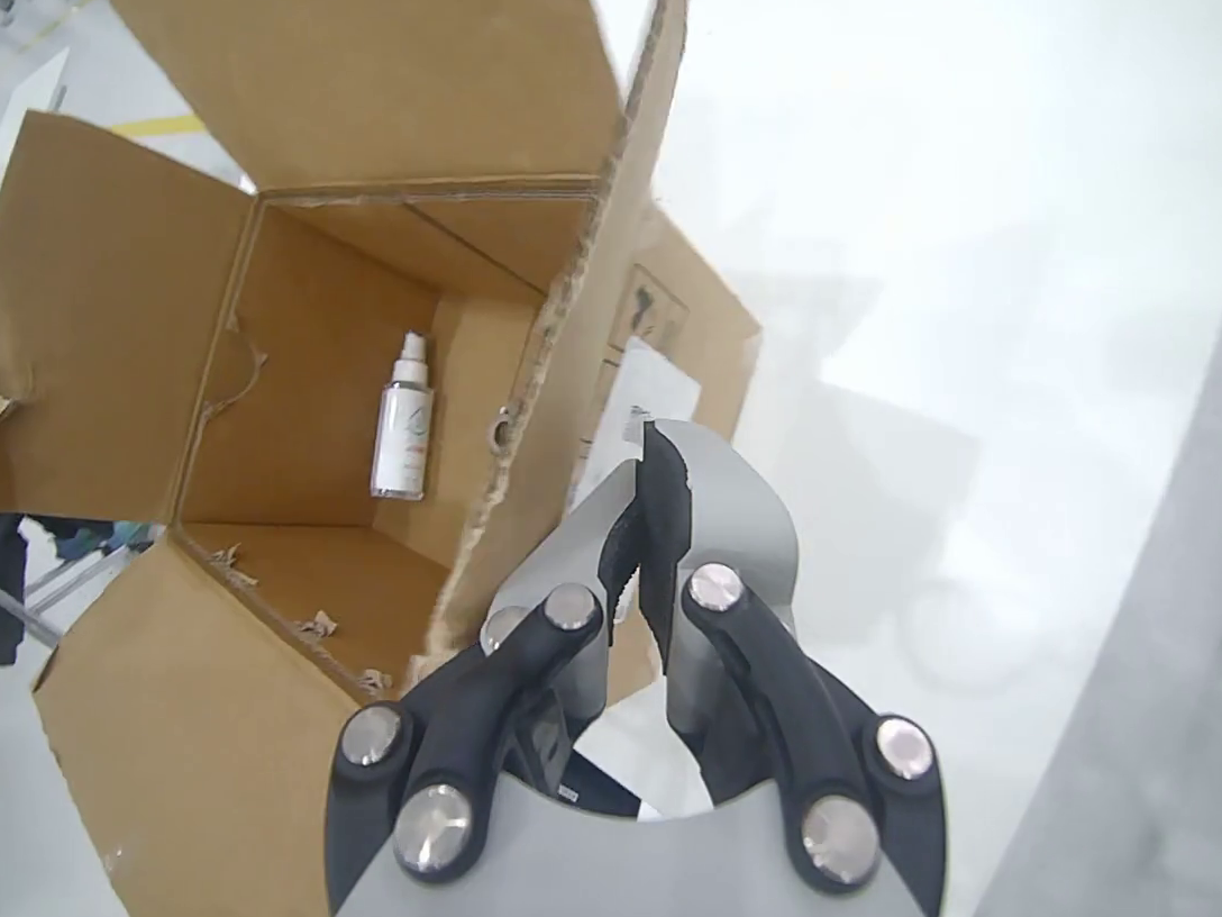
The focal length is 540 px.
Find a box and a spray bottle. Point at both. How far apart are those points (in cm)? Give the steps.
Box: pixel (321, 37), depth ≈ 20.6 cm
Spray bottle: pixel (408, 419), depth ≈ 42.5 cm
Difference across the image ≈ 14.9 cm
Depth difference = 42.5 - 20.6 = 21.9 cm
Distance = √(difference across the image² + depth difference²) = √(14.9² + 21.9²) = 26.5 cm
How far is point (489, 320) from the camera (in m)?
0.443
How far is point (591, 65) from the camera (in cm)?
16.8
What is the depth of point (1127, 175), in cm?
24.9
